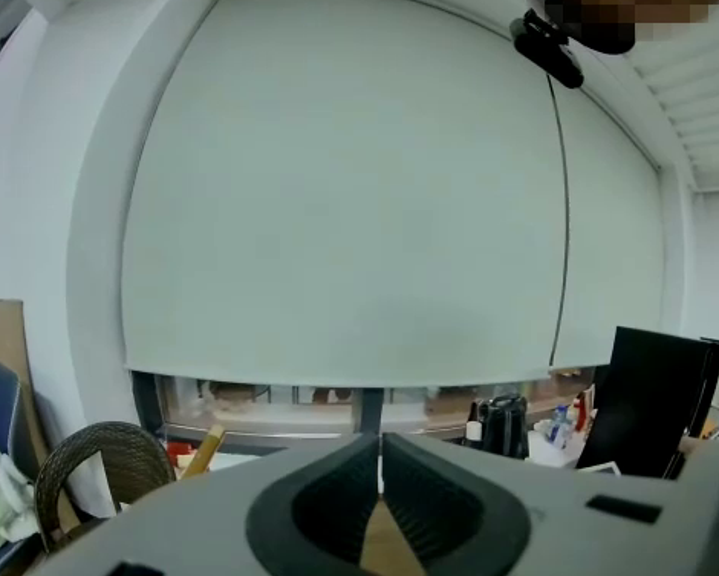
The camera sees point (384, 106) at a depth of 72.7 centimeters.
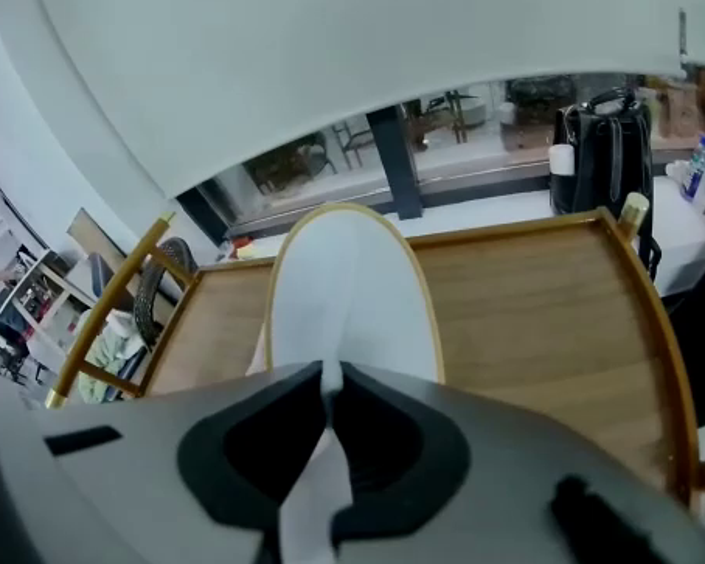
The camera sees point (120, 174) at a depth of 58.7 centimeters.
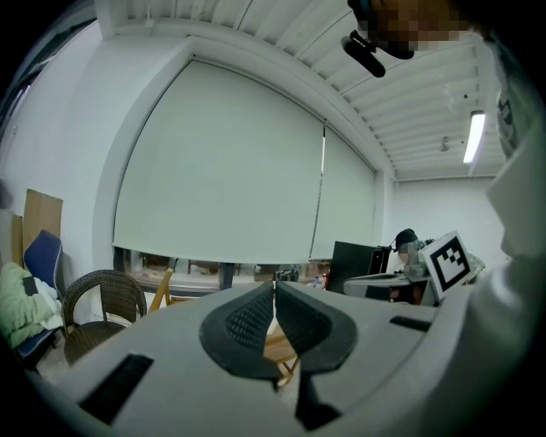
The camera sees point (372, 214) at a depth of 234.5 centimeters.
